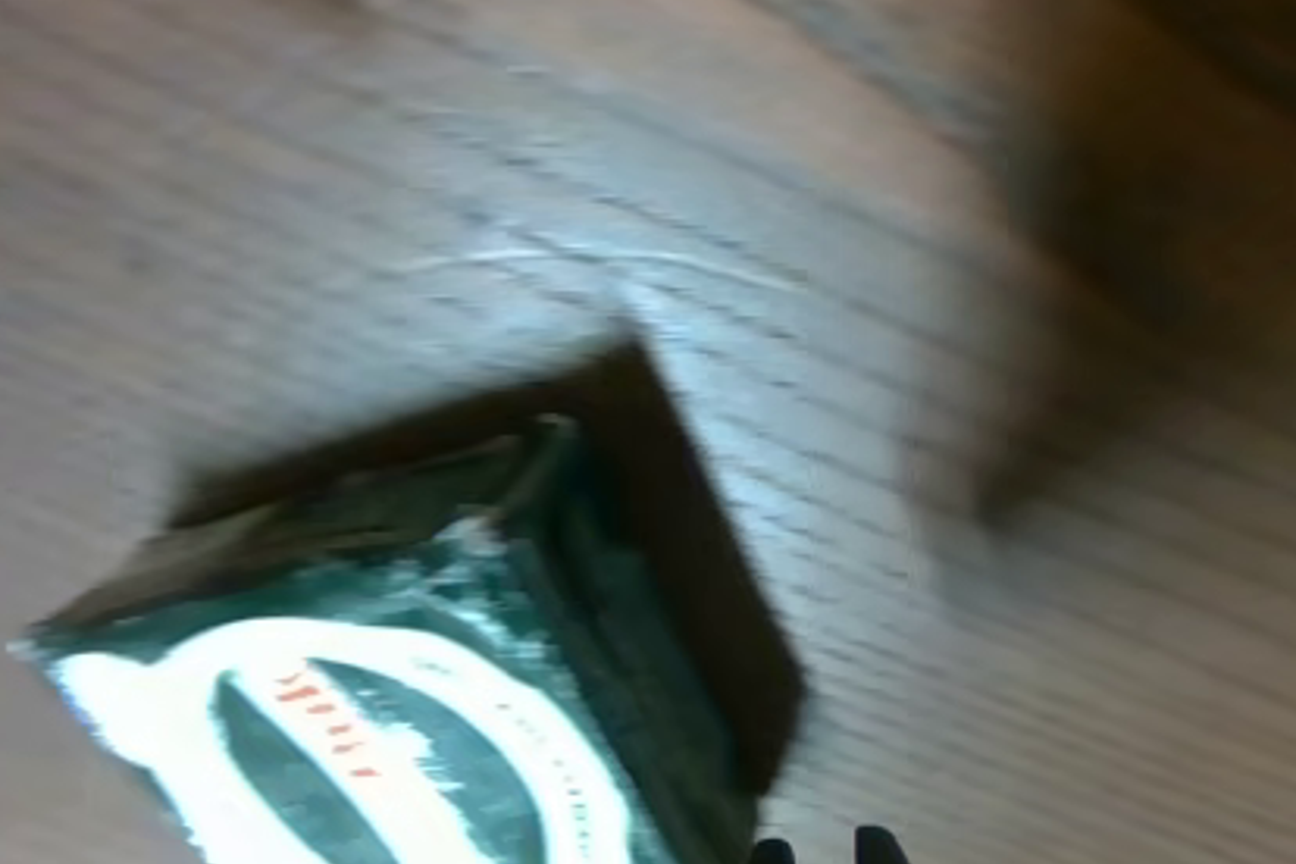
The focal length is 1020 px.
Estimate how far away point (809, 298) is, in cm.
10.0
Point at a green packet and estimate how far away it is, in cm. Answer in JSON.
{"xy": [374, 662], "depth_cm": 9.8}
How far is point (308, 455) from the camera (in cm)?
11.8
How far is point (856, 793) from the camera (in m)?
0.137
